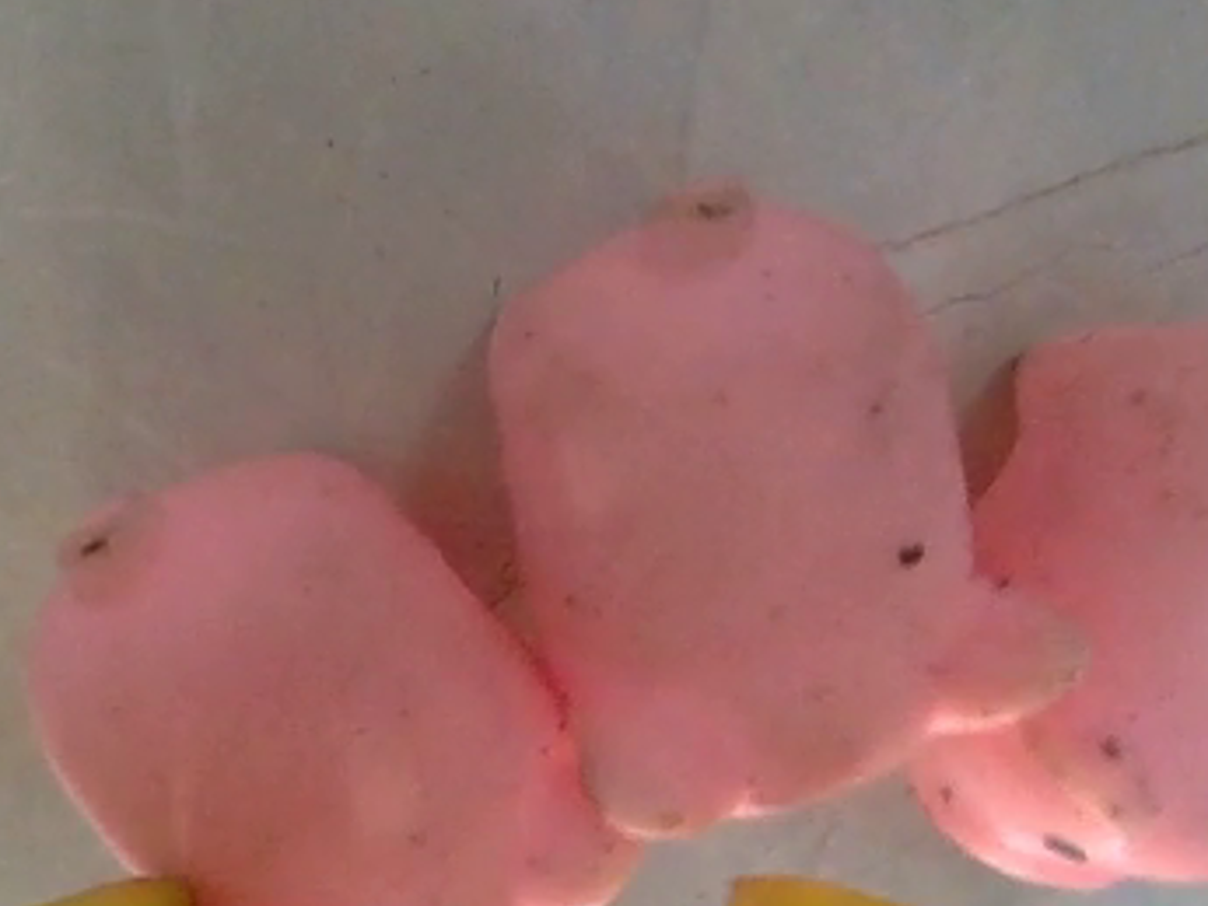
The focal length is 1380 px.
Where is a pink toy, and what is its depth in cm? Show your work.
Location: (285, 715)
Edges: (108, 841), (519, 654)
Size in pixels = √((519 - 108)² + (841 - 654)²) = 452 px
True size ≈ 3.0 cm
Depth = focal length × true size / size in pixels = 1380 × 3.0 / 452 = 9.2 cm
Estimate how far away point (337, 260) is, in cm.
9.9
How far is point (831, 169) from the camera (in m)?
0.102
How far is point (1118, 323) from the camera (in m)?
0.109
